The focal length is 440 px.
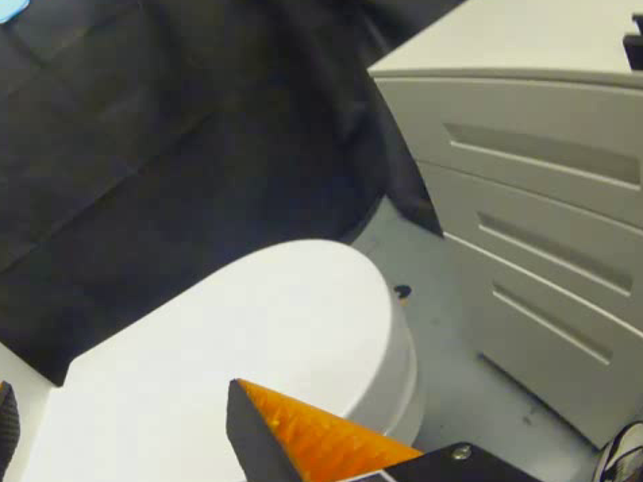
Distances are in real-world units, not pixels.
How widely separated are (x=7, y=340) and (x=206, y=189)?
74.8 cm

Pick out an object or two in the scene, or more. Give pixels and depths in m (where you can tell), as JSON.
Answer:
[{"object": "black cloth booth wall", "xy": [64, 135], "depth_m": 0.921}, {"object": "white oval plastic toilet lid", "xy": [196, 376]}]

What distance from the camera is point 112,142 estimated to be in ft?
3.22

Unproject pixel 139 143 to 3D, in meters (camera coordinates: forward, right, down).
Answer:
(1.012, -0.444, -0.281)

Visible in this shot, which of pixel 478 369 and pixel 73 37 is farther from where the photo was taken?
pixel 73 37

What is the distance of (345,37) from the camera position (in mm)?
1166

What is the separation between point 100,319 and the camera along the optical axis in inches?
42.96

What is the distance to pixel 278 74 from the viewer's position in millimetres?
1156

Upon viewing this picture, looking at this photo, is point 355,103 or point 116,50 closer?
point 116,50

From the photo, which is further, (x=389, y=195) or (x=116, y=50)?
(x=389, y=195)

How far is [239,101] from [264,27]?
0.881ft

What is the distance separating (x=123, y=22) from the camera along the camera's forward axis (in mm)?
924

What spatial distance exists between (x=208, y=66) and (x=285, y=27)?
11.08 inches

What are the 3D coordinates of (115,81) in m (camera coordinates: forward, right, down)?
(0.951, -0.488, -0.463)

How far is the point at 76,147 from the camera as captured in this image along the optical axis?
3.091ft

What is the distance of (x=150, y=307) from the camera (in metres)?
1.15

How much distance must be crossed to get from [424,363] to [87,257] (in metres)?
0.86

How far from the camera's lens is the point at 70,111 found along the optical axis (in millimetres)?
914
